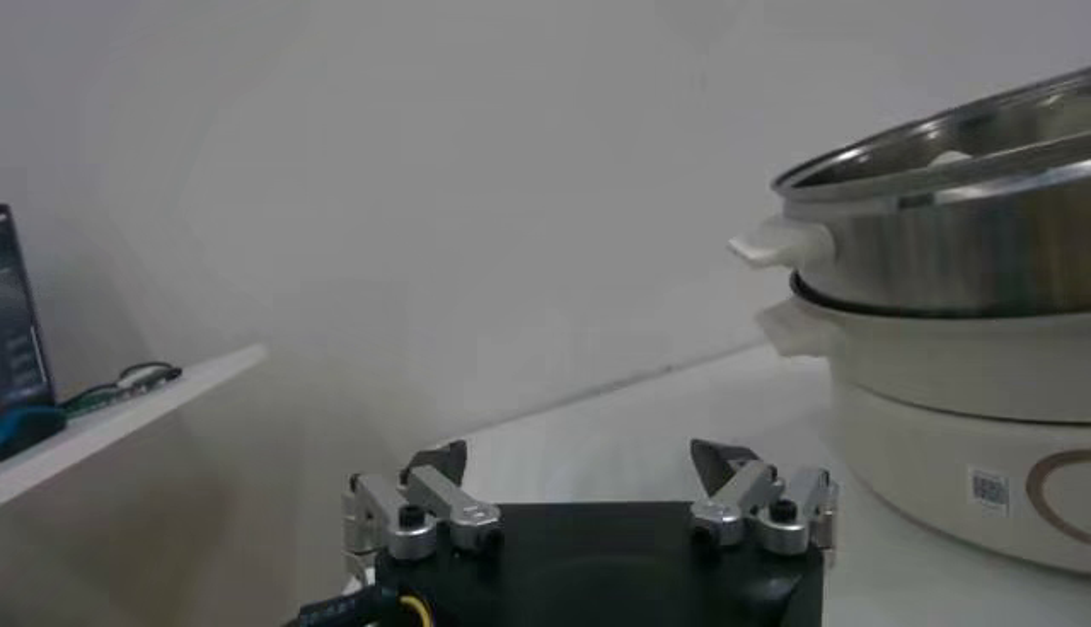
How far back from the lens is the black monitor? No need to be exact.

approx. 25 inches

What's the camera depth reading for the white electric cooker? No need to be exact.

approx. 10 inches

